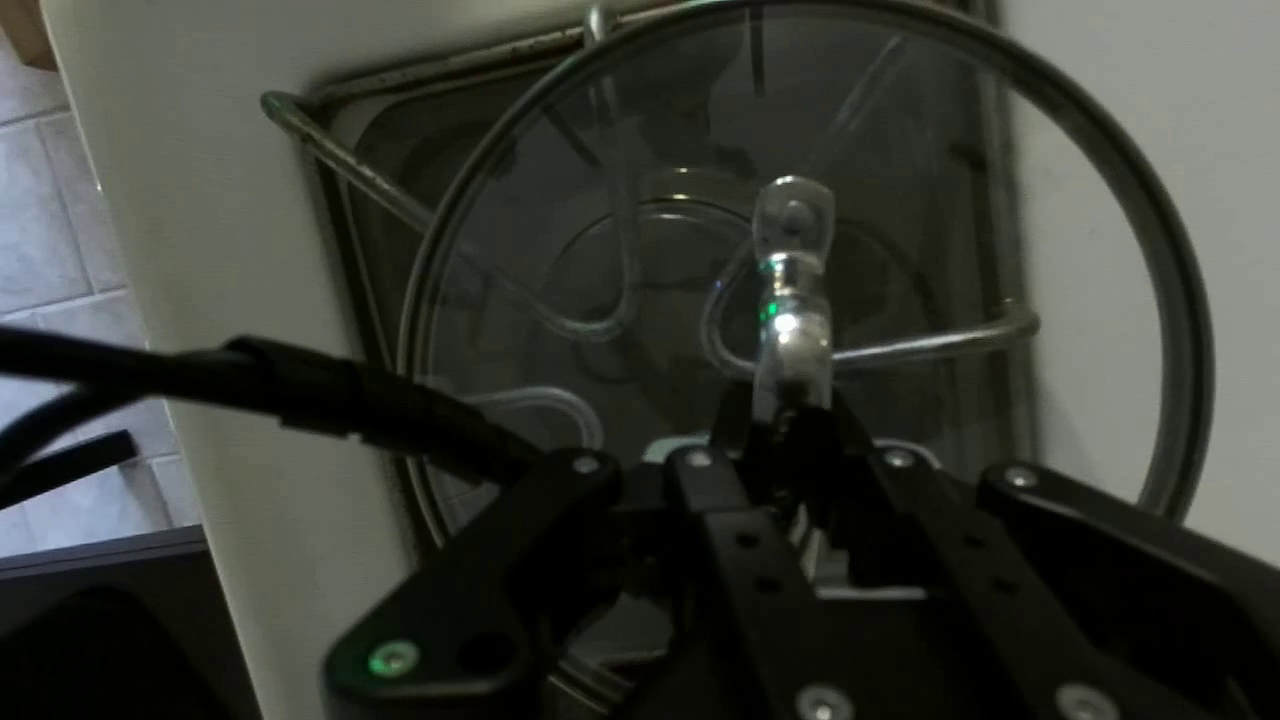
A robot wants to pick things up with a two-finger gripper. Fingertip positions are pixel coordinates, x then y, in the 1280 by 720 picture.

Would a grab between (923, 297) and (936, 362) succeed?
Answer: Yes

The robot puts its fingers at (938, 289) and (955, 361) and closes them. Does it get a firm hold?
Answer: Yes

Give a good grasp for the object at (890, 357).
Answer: [[917, 282], [928, 377]]

